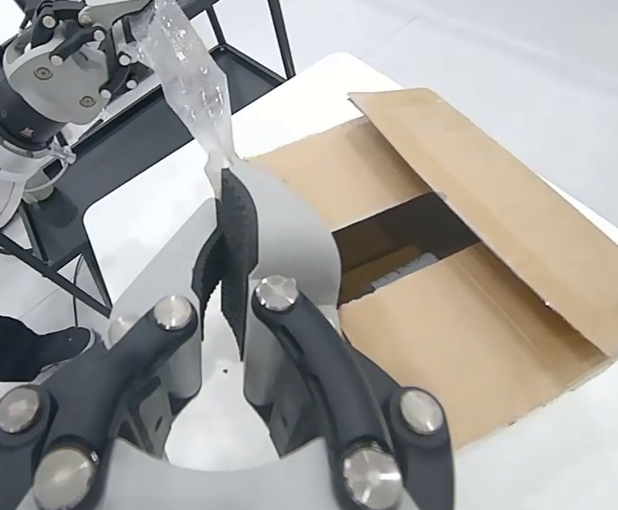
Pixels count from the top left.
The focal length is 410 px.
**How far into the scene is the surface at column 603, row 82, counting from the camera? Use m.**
1.4

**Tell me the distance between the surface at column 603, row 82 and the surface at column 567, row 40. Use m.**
0.2

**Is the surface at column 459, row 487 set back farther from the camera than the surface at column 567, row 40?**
no

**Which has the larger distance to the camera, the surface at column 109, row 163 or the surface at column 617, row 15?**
surface at column 617, row 15

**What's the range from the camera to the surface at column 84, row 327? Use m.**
1.2

